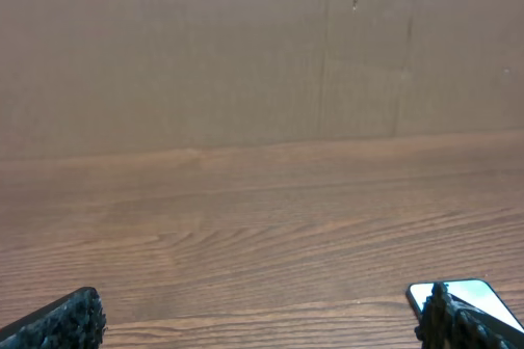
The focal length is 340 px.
How far must I push the gripper forward so the fingertips line up with the phone?
Approximately 6.2 inches.
What lateral correction lines the TCP up with the phone?
Right by 7.2 inches.
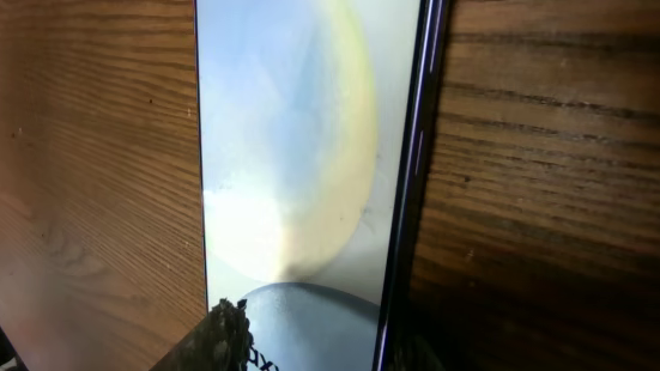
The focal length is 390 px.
How far must I push the gripper forward so the fingertips line up with the phone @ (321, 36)?
Approximately 0.9 inches.
